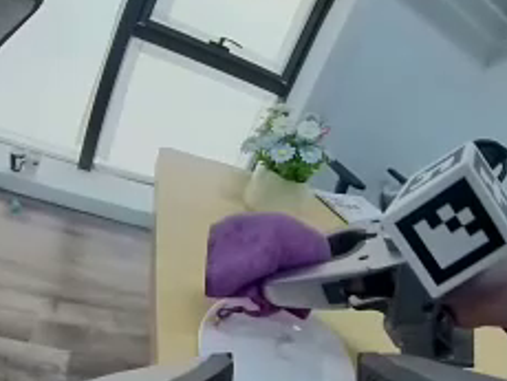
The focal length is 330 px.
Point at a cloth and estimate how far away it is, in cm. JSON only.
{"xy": [259, 252], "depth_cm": 26.5}
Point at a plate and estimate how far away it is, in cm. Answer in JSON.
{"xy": [292, 379], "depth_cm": 26.9}
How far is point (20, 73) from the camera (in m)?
1.380
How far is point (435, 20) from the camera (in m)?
1.683
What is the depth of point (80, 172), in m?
1.609
